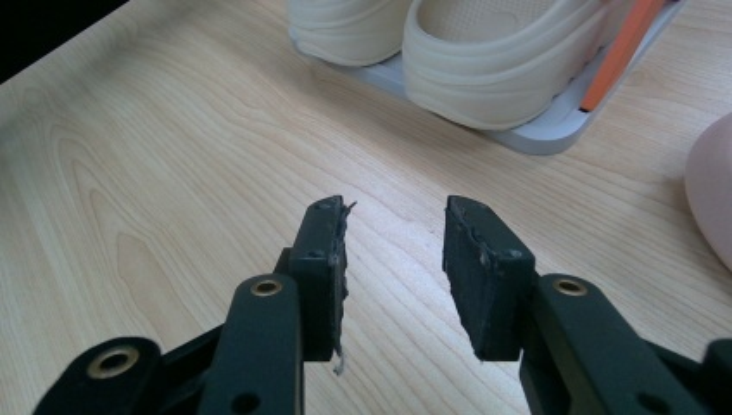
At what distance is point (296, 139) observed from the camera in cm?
25.9

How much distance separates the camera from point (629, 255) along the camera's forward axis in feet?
0.558

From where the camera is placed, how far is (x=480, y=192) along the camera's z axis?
0.205 meters

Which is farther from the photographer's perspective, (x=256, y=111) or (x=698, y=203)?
(x=256, y=111)

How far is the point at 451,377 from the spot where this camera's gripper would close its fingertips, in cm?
8.7

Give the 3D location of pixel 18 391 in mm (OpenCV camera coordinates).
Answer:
(-191, 101, 206)

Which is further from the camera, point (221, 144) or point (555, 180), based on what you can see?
point (221, 144)

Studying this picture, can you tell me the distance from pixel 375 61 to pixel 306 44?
1.91 inches

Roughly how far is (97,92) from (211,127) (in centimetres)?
15.9

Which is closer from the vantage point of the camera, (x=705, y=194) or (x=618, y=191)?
(x=705, y=194)

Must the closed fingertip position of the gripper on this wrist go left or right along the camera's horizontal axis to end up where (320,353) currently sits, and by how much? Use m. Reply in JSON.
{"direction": "left", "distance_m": 0.018}

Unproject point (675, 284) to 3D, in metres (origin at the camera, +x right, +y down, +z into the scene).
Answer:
(0.133, 0.033, 0.160)

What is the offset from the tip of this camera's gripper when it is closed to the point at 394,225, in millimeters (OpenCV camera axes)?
(7, 4, 93)

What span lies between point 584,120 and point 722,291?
0.098m

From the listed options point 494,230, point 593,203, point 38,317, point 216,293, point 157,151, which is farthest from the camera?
point 157,151

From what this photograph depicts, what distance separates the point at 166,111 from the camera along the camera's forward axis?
1.025 ft

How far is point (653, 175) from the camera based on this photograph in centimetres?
18.7

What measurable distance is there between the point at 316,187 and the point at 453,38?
0.382 ft

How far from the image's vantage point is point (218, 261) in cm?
22.0

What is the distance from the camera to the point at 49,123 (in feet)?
1.129

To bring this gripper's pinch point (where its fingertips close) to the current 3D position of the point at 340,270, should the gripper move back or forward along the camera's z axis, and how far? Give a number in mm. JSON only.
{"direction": "back", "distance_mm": 26}

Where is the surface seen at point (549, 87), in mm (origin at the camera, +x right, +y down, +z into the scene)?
(96, -62, 194)

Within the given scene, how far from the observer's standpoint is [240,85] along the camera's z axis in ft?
1.006

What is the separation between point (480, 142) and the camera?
22.2 cm

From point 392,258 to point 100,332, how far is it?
17.3 centimetres

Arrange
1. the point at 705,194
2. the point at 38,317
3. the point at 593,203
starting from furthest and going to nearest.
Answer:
1. the point at 38,317
2. the point at 593,203
3. the point at 705,194

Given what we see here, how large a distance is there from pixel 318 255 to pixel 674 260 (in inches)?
6.75
